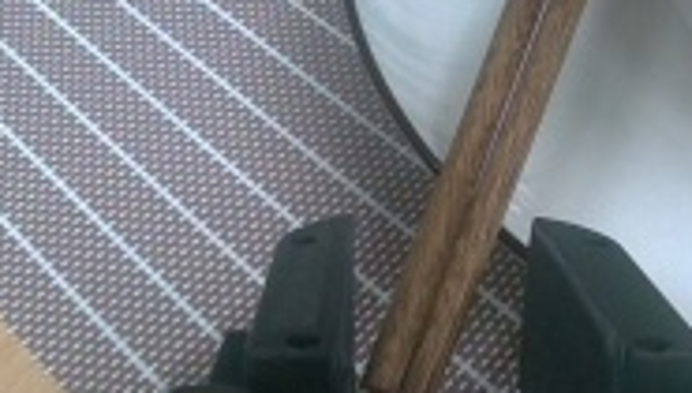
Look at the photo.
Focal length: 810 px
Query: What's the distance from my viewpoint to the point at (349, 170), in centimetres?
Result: 15.7 centimetres
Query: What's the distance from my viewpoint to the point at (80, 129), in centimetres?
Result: 16.7 centimetres
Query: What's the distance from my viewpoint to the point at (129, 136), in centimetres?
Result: 16.5 centimetres
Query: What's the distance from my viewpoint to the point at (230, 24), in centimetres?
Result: 17.9 centimetres
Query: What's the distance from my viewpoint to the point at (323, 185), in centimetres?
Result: 15.6 centimetres
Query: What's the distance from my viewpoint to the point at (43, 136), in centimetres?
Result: 16.7 centimetres
